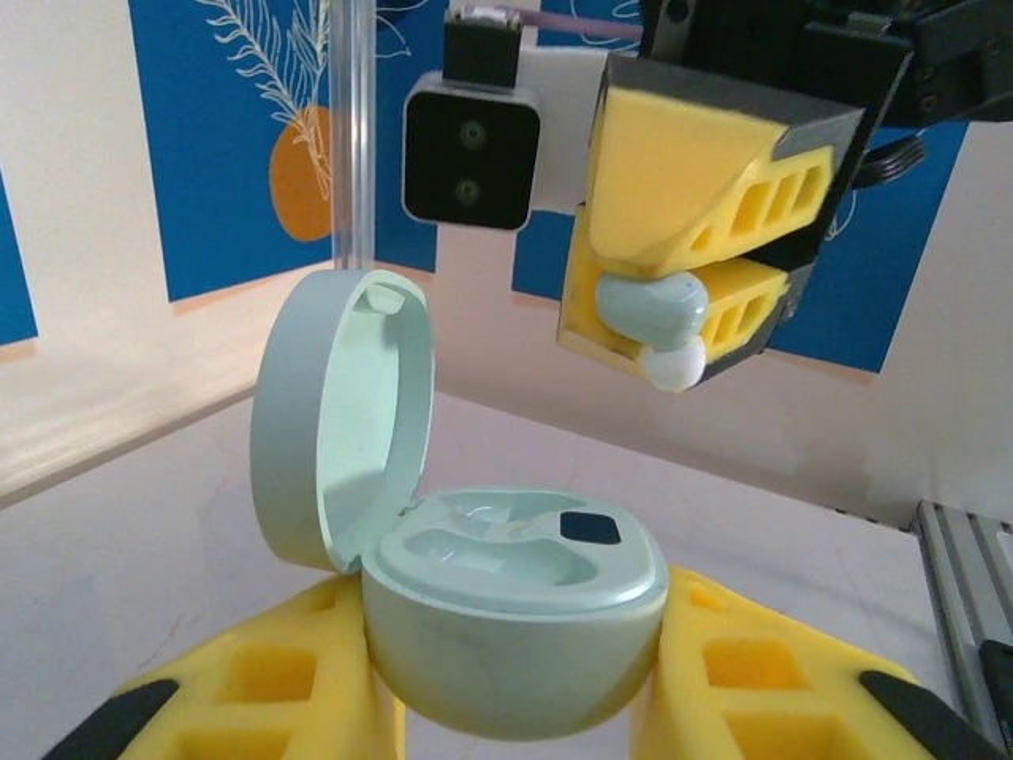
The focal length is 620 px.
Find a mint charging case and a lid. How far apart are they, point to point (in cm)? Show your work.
Mint charging case: at (515, 600), depth: about 6.7 cm
Lid: at (342, 399), depth: about 9.4 cm
Offset in the image plane: about 3.3 cm
Depth offset = 9.4 - 6.7 = 2.7 cm
Distance = sqrt(offset in the image plane^2 + depth offset^2) = sqrt(3.3^2 + 2.7^2) = 4.3 cm
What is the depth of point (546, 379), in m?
0.801
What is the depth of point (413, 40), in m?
0.729
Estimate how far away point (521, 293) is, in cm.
77.7
